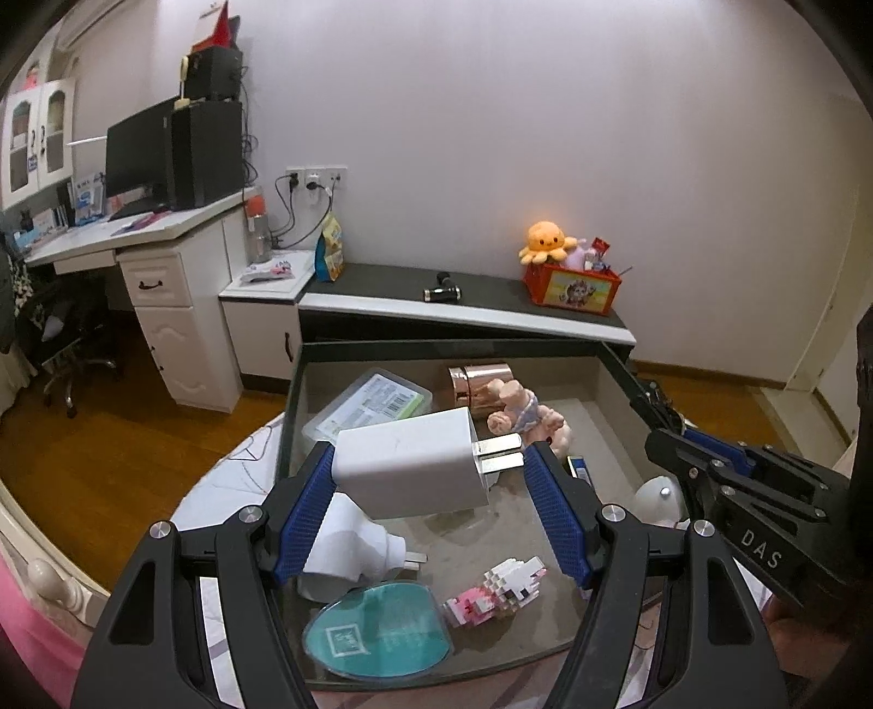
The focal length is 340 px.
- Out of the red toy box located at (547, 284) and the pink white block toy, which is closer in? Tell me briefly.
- The pink white block toy.
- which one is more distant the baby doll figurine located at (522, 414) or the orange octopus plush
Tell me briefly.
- Looks like the orange octopus plush.
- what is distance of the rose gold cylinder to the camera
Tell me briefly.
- I'd say 0.253m.
